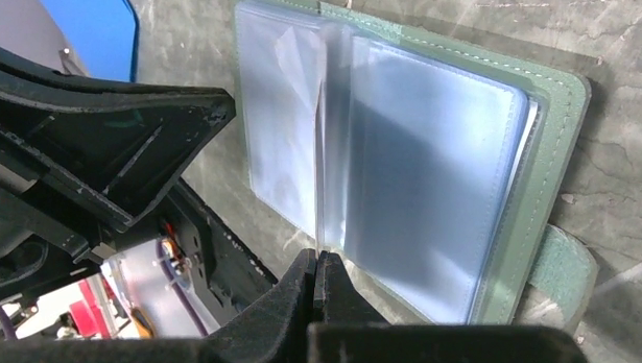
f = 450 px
Estimate depth: pixel [404, 111].
Options: 0.14 m | 0.10 m
=> 0.14 m
Identify the one closer to the camera: pixel [512, 34] or pixel [9, 219].
Options: pixel [512, 34] | pixel [9, 219]
=> pixel [512, 34]
Where along the depth axis is pixel [253, 232], counting from the camera?
Options: 1.07 m | 0.29 m | 0.15 m | 0.56 m
=> 0.29 m
Which has more distance from the camera: pixel [53, 64] or pixel [508, 273]?
Options: pixel [53, 64] | pixel [508, 273]
=> pixel [53, 64]
Range to pixel [598, 294]?
Options: 0.12 m | 0.07 m
=> 0.12 m
Pixel [253, 232] from pixel [598, 294], distance?
Options: 0.21 m | 0.35 m
=> 0.21 m
Pixel [9, 219] is how far from pixel [53, 64]?
Options: 0.30 m | 0.47 m
=> 0.47 m
